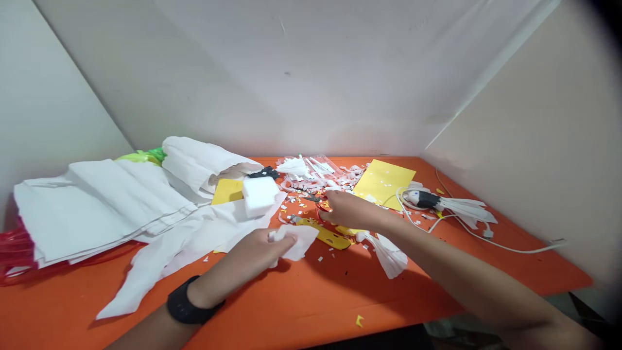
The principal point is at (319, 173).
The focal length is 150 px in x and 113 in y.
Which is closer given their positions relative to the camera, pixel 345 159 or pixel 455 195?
pixel 455 195

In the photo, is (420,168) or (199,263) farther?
(420,168)

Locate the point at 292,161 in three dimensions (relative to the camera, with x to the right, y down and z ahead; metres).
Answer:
(-0.091, -0.056, 0.522)

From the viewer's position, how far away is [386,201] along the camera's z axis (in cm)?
44.7

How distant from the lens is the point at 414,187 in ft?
1.639

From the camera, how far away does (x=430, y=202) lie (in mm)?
407

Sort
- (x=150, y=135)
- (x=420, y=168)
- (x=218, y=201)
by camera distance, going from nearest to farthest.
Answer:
1. (x=218, y=201)
2. (x=150, y=135)
3. (x=420, y=168)

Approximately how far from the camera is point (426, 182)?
0.556 metres

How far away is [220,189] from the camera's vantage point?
0.382 meters

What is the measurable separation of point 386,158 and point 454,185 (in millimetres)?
272

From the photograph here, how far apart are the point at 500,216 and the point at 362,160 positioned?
1.608 feet

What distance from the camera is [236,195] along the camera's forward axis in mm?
394

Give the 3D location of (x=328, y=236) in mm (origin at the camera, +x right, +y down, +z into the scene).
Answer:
(19, 177, 327)

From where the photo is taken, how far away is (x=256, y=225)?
343 millimetres

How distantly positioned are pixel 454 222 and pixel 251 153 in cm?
70.8

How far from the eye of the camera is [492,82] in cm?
65.1

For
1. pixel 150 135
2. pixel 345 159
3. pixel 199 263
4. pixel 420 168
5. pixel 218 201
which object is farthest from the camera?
pixel 345 159

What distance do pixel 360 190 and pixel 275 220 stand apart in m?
0.269

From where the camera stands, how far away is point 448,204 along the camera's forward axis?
409mm

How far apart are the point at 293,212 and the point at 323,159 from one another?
317 mm

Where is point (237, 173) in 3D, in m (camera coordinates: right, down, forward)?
(-0.238, -0.001, 0.444)

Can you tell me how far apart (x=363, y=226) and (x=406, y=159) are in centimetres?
58.7
